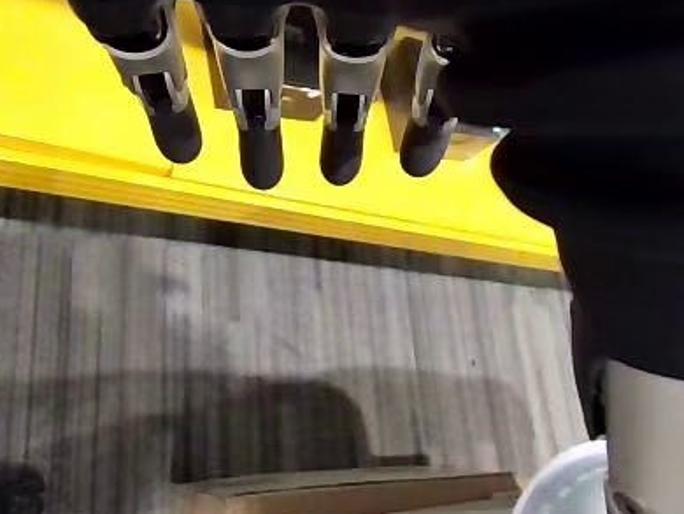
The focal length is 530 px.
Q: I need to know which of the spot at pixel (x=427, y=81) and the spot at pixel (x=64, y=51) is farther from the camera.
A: The spot at pixel (x=64, y=51).
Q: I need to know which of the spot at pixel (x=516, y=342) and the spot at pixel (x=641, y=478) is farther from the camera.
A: The spot at pixel (x=516, y=342).
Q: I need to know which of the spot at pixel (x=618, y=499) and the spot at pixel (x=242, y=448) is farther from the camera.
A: The spot at pixel (x=242, y=448).
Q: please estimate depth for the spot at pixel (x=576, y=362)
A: 9.0cm.
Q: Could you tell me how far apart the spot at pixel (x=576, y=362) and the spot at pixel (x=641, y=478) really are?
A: 2.0cm.
